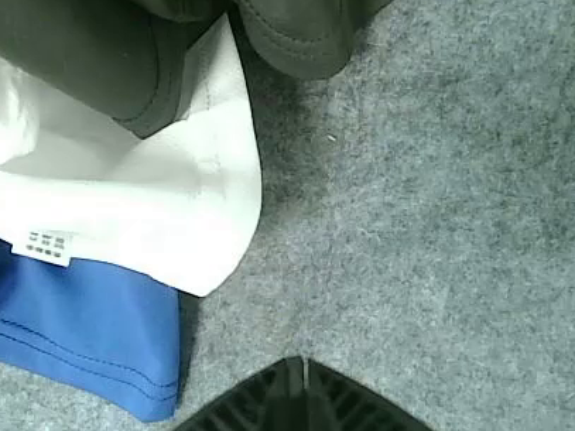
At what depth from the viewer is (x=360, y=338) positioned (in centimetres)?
23.5

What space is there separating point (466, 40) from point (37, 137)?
5.55 inches

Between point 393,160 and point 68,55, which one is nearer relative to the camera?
point 68,55

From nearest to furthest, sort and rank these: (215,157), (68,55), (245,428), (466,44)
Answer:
(245,428) → (68,55) → (215,157) → (466,44)

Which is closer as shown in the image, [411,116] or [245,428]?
[245,428]

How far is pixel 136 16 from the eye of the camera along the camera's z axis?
17.2 centimetres

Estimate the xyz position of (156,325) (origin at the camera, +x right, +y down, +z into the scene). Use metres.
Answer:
(-0.048, 0.040, 0.236)

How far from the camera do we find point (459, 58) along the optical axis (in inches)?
8.76

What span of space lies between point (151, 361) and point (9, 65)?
4.64 inches

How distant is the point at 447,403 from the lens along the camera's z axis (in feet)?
0.748

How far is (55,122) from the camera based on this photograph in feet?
0.601

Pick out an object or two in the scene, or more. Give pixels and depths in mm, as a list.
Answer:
- white shirt (133,195): 182 mm
- blue shirt (62,327): 255 mm
- dark shirt (147,9): 168 mm

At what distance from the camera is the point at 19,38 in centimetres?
14.3

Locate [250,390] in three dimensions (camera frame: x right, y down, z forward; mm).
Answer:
(-7, 33, 118)

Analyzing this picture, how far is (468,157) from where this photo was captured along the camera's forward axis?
22.4 cm

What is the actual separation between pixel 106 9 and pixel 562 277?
16.7cm

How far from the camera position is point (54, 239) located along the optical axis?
0.177 metres

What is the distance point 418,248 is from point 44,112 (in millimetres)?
128
